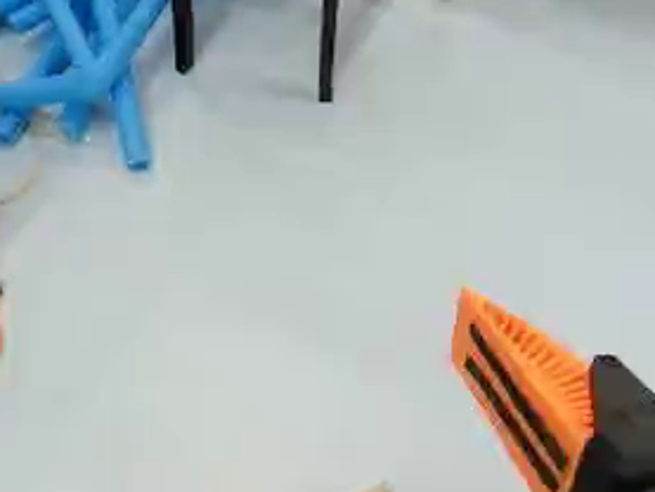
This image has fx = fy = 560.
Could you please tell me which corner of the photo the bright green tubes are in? The tubes are blue, not green; they're at the upper left.
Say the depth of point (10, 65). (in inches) 49.5 inches
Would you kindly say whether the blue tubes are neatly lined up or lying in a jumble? They are lying in a jumbled pile.
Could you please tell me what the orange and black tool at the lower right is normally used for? Gripping and picking up objects
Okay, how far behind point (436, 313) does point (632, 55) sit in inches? 16.0 inches
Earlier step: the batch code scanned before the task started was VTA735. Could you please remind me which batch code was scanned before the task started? VTA735
